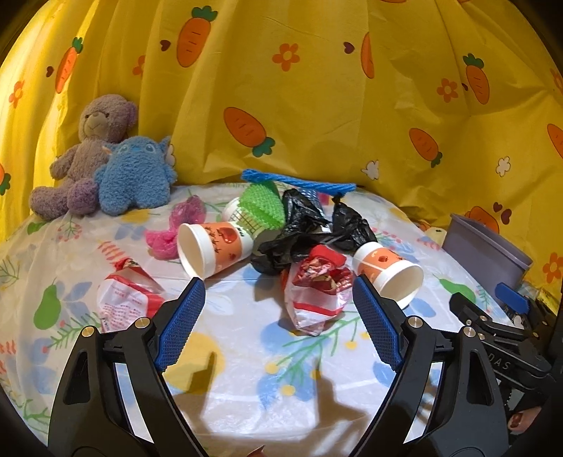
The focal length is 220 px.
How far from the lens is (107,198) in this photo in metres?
0.324

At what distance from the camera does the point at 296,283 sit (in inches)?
6.63

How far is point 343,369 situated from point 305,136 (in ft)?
1.600

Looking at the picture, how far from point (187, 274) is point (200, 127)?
12.38 inches

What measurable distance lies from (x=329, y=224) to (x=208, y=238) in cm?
18.4

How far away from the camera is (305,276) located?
0.540 feet

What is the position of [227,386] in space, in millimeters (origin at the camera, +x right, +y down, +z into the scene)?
(-42, 133, 135)

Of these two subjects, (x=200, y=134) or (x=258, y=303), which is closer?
(x=258, y=303)

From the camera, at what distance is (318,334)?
0.191 metres

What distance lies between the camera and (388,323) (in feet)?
0.236

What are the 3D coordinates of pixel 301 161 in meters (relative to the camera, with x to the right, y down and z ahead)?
(0.058, -0.163, 0.543)

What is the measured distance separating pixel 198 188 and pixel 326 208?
0.309m

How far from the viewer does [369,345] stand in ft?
0.592

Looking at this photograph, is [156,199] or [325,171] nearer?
[156,199]

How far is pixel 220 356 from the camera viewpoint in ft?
0.525

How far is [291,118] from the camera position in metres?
0.491

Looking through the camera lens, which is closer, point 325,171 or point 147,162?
point 147,162

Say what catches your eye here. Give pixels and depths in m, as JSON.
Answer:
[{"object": "table", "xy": [246, 369], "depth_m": 0.153}]
